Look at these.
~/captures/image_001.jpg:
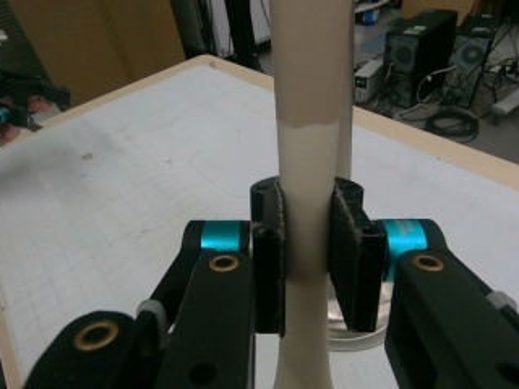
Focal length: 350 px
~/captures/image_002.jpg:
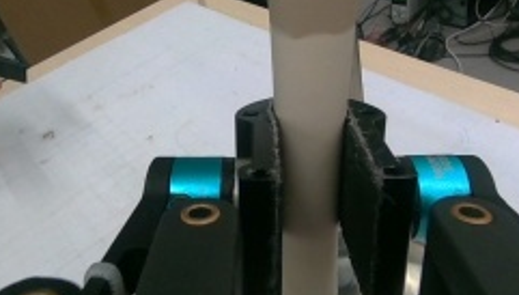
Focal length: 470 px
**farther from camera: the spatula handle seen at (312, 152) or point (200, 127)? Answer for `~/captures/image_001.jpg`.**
Point (200, 127) sits farther back.

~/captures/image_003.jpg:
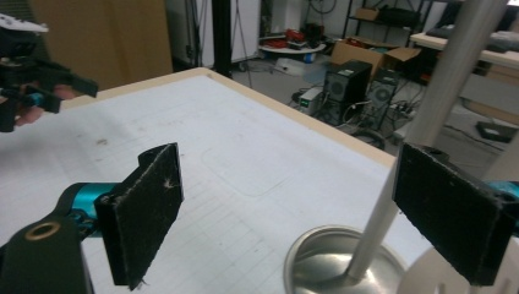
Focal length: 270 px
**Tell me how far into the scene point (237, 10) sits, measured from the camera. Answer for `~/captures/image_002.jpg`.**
Close to 804 millimeters.

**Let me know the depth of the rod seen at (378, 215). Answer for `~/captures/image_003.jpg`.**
I'd say 224 millimeters.

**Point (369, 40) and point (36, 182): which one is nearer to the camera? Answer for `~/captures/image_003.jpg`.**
The nearer one is point (36, 182).

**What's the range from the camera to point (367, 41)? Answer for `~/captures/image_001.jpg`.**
It's about 2501 millimeters away.

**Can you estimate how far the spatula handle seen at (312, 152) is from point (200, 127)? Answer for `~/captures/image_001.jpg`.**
I get 552 millimeters.

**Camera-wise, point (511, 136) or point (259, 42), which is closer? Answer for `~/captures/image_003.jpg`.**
Closer: point (511, 136)

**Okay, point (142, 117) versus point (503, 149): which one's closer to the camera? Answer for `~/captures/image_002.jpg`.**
The nearer one is point (503, 149).

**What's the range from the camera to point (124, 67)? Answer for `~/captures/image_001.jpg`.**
About 2038 millimeters.

